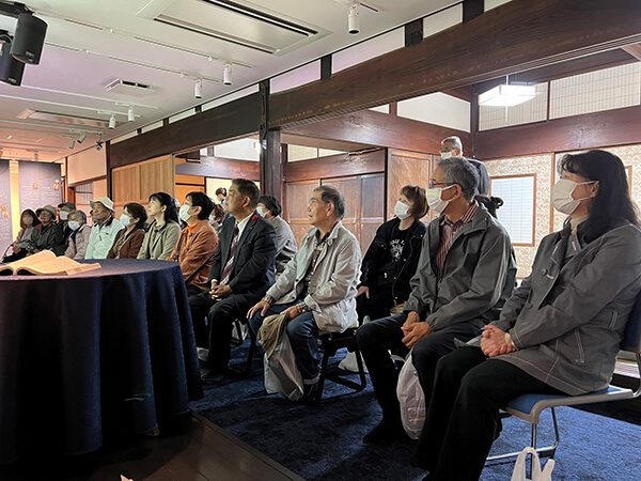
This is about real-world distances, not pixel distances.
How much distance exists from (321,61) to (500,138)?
12.3ft

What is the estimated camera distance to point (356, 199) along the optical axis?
23.9 feet

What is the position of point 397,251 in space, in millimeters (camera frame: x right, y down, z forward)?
(514, 74, 3082)

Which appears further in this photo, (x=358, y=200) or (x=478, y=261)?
(x=358, y=200)

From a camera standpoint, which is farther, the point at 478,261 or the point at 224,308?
the point at 224,308

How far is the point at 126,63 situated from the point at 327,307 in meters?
3.41

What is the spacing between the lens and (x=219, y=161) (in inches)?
327

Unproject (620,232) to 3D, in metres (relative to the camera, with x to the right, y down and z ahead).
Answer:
(1.01, -0.03, 1.57)

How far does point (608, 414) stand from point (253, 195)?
8.28 feet

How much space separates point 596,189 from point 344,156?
5.75 metres

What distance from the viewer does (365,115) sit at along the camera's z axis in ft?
19.5

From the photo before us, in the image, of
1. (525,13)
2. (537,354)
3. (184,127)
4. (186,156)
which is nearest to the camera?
(537,354)

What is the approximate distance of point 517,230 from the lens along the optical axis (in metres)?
6.95

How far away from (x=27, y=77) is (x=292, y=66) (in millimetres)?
2884

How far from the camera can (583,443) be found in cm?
216

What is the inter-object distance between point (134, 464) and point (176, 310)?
24.8 inches

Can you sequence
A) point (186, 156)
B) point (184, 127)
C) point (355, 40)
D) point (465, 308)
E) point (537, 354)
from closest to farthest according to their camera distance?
point (537, 354), point (465, 308), point (355, 40), point (184, 127), point (186, 156)

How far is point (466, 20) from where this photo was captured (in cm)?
311

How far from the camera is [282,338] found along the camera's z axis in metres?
2.68

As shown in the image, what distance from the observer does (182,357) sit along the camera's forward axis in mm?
2080

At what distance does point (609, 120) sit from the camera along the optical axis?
5746 millimetres

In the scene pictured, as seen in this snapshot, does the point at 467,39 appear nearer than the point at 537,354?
No

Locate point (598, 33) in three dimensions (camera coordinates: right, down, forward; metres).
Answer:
(1.49, -1.10, 2.48)
